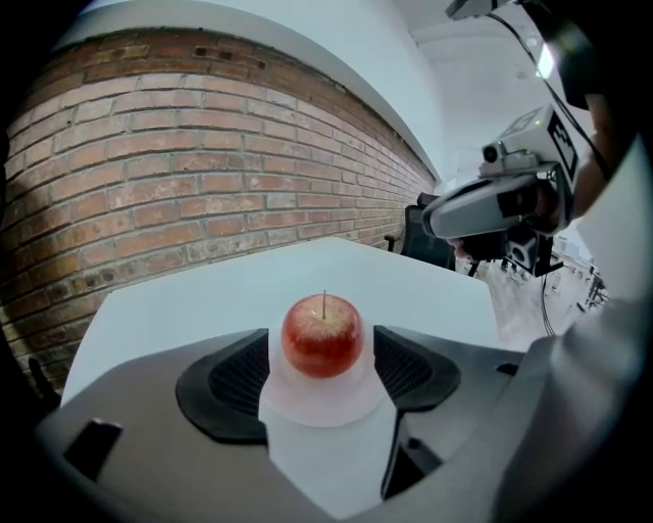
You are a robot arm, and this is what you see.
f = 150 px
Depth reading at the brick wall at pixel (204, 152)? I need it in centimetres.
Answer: 27.5 centimeters
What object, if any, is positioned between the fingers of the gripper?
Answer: A red apple on a pale, rounded support
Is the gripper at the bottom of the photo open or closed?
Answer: The gripper is open, with a gap between its two dark fingers.
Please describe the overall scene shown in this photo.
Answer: A wide-angle view from a gripper shows a red apple near two black fingers, with a white table beneath and beyond it. A brick wall rises on the left, beneath a white upper surface. On the right, a hand is near a grey and white device with cables, and a dark chair stands in the background.
